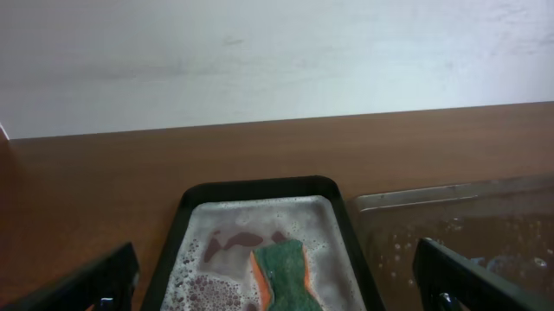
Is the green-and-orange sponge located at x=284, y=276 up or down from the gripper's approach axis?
To aim directly at the green-and-orange sponge located at x=284, y=276, the end effector must shift, in its own frame, down.

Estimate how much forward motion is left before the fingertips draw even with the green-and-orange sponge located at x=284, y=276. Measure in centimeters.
For the fingertips to be even with the green-and-orange sponge located at x=284, y=276, the arm must advance 10.5 centimeters.

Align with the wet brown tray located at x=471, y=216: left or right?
To reach the wet brown tray located at x=471, y=216, the hand has to go right.

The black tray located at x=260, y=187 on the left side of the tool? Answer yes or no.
yes

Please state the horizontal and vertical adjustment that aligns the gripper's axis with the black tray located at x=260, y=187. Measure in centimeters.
To line the gripper up with the black tray located at x=260, y=187 in its own frame, it should move 2.2 centimeters to the left and 12.5 centimeters down.

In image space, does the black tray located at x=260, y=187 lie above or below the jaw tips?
The black tray located at x=260, y=187 appears above the jaw tips in the picture.

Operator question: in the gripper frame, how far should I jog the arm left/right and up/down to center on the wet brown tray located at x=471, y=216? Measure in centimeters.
Aligning the claw with the wet brown tray located at x=471, y=216 in the gripper frame takes 23.4 centimeters to the right and 14.1 centimeters down.

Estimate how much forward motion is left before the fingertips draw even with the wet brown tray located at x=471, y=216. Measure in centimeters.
For the fingertips to be even with the wet brown tray located at x=471, y=216, the arm must advance 20.0 centimeters.

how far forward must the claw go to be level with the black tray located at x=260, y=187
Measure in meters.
Projected onto the approach axis, the distance from the fingertips to the black tray located at x=260, y=187 comes to 0.239 meters.

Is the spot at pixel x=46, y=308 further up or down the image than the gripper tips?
In the image, the spot at pixel x=46, y=308 appears further down.

